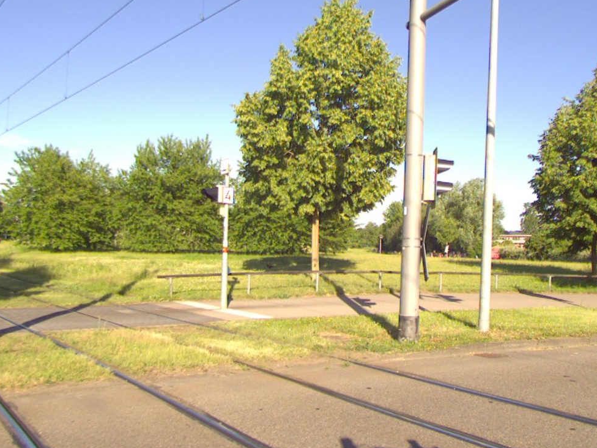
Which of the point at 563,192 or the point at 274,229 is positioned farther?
the point at 274,229

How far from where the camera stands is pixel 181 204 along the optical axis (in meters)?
47.8

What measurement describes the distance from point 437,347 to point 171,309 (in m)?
6.94

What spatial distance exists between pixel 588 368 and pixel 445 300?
898cm

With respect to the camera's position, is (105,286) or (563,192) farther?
(563,192)

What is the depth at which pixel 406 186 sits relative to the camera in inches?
405

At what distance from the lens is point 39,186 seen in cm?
5046

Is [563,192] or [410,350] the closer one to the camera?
[410,350]

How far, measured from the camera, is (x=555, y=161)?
24780 millimetres

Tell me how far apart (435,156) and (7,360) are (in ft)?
23.4

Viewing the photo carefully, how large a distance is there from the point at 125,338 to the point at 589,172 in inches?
765

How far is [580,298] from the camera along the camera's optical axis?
19.1 m

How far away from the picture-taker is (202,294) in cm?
1703

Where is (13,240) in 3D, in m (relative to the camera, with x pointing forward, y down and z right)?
(47.84, 1.23, -22.66)

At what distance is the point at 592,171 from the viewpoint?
22873 millimetres

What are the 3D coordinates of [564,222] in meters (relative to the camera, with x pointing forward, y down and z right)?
(24.60, -0.06, 10.66)

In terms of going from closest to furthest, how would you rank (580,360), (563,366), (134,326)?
(563,366) → (580,360) → (134,326)

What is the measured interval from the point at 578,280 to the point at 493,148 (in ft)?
51.7

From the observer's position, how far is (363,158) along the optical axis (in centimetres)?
2022

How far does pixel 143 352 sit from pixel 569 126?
2178 centimetres

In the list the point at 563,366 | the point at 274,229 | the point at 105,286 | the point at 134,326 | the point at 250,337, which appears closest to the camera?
the point at 563,366

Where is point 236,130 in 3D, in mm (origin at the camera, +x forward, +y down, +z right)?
(19937, -2944, -2022)

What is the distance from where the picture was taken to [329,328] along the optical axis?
37.3ft
